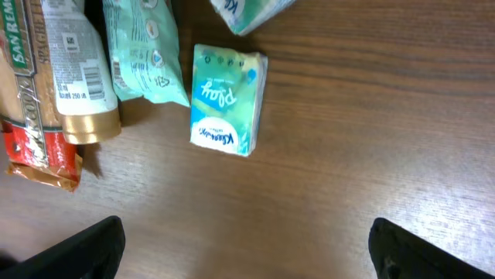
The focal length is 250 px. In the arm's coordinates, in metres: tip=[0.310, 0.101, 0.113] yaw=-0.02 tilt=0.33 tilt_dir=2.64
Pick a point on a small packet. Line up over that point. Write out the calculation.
Small packet: at (244, 14)
Spot straight below the gripper: (289, 141)
Gap right in the picture ≈ -0.029 m
Gap up in the picture ≈ 0.092 m
Picture right, in the arm's axes = (cos(yaw), sin(yaw)) = (cos(-0.02), sin(-0.02)) = (1.000, -0.020)
Picture up, in the arm's axes = (-sin(yaw), cos(yaw)) = (0.020, 1.000)
Move = gap right × picture right + gap up × picture up = -0.029 × (1.000, -0.020) + 0.092 × (0.020, 1.000) = (-0.027, 0.093) m
New position = tip + move = (0.310, 0.101) + (-0.027, 0.093) = (0.283, 0.194) m
Length of the move = √((-0.027)² + 0.093²) = 0.097 m
Lined up before the move (within 0.02 m)? 0.097 ≥ 0.02, so no
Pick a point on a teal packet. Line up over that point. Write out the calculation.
Teal packet: at (141, 28)
Spot straight below the gripper: (289, 141)
Gap right in the picture ≈ -0.104 m
Gap up in the picture ≈ 0.086 m
Picture right, in the arm's axes = (cos(yaw), sin(yaw)) = (cos(-0.02), sin(-0.02)) = (1.000, -0.020)
Picture up, in the arm's axes = (-sin(yaw), cos(yaw)) = (0.020, 1.000)
Move = gap right × picture right + gap up × picture up = -0.104 × (1.000, -0.020) + 0.086 × (0.020, 1.000) = (-0.102, 0.088) m
New position = tip + move = (0.310, 0.101) + (-0.102, 0.088) = (0.208, 0.189) m
Length of the move = √((-0.102)² + 0.088²) = 0.135 m
Lined up before the move (within 0.02 m)? 0.135 ≥ 0.02, so no
